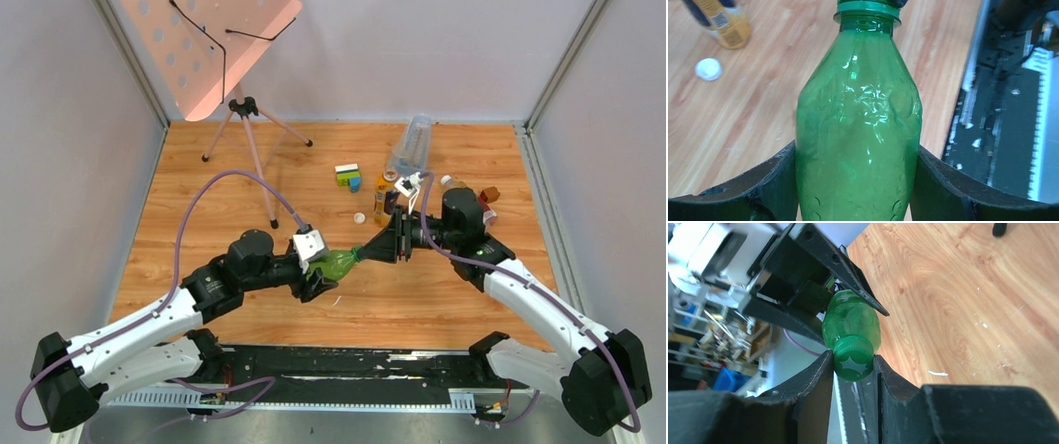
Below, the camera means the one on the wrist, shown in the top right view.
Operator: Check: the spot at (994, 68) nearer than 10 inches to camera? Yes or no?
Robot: no
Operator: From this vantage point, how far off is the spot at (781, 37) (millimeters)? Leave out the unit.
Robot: 378
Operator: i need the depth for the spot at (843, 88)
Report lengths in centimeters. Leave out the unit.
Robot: 9.8
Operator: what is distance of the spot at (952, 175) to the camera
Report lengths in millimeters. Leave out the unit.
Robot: 93
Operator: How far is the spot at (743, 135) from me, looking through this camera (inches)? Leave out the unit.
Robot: 12.6
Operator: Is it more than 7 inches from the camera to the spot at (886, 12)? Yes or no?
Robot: no
